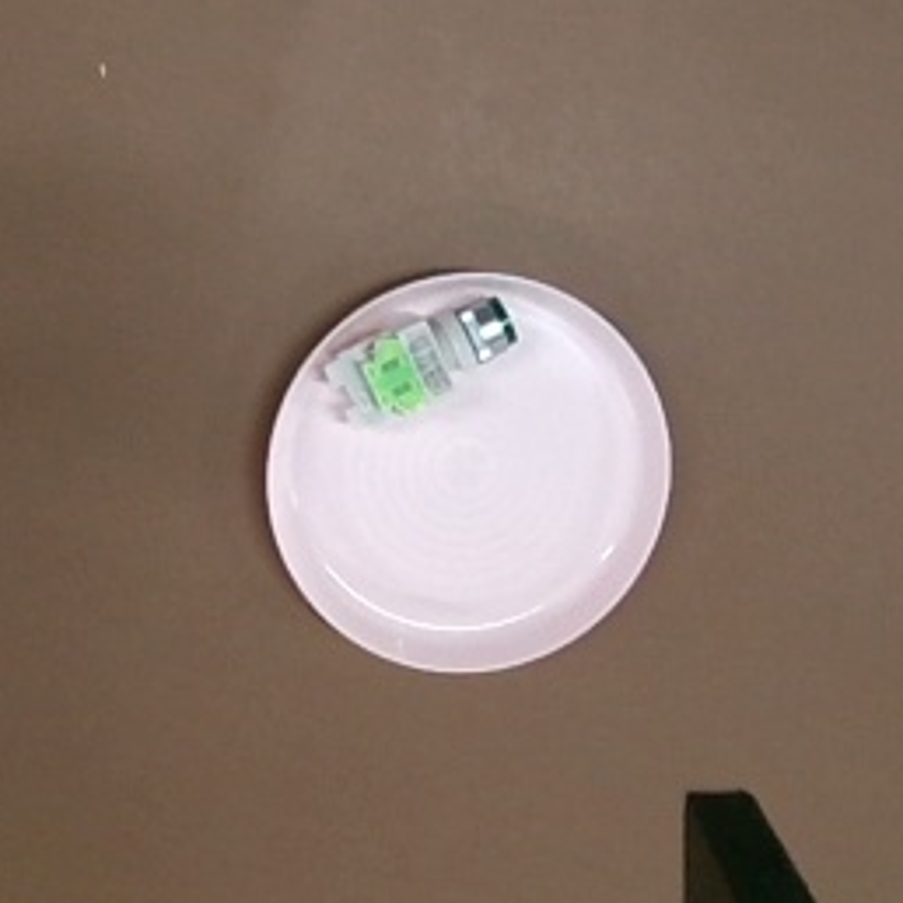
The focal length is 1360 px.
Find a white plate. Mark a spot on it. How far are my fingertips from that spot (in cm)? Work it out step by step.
Where the fingertips would meet: pixel (285, 820), depth ≈ 16.4 cm
White plate: pixel (463, 533), depth ≈ 62.7 cm
Ahead = object depth - fingertip depth = 62.7 - 16.4 = 46.3 cm
Right of the fingertips ≈ 5.2 cm
Down from the fingertips ≈ 3.6 cm
Total distance = sqrt(ahead^2 + right^2 + down^2) = sqrt(46.3^2 + 5.2^2 + 3.6^2) = 46.7 cm
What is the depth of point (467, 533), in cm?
62.7
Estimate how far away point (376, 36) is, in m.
0.59
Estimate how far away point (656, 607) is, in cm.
64.5
